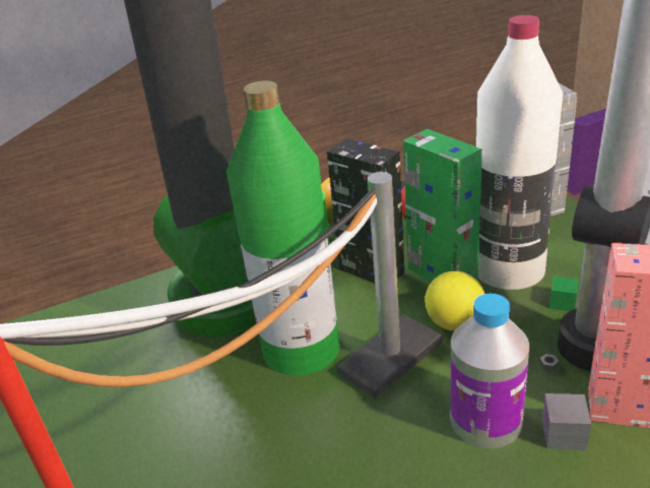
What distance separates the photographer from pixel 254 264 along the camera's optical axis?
2.219 ft

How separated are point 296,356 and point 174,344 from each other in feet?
0.547

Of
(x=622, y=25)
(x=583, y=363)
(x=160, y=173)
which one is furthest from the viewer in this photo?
(x=160, y=173)

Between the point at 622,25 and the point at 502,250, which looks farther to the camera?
the point at 502,250

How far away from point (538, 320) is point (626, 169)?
24.0 cm

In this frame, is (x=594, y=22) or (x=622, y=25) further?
(x=594, y=22)

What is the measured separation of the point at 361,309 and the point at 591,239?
292 millimetres

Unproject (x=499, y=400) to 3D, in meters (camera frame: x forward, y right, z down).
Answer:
(0.605, 0.154, 0.137)

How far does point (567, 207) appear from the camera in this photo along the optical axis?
3.180ft

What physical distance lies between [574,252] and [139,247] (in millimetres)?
1677

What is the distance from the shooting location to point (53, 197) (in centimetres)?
263.1

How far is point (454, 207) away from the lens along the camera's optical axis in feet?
2.506

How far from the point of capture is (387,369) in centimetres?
71.9

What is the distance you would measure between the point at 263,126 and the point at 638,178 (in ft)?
1.089

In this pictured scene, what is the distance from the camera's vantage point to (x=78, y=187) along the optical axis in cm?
268.2

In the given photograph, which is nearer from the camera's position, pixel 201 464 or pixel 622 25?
pixel 622 25

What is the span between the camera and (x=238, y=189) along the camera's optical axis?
0.631 meters

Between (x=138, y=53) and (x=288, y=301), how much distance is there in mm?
289

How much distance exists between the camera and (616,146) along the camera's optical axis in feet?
1.939

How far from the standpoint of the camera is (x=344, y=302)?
2.763 ft

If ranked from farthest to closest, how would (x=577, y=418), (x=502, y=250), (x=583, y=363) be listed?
(x=502, y=250) → (x=583, y=363) → (x=577, y=418)

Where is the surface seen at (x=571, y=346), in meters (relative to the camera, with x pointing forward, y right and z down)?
(0.704, 0.253, 0.105)

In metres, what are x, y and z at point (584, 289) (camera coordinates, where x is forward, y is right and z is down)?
(0.680, 0.257, 0.045)
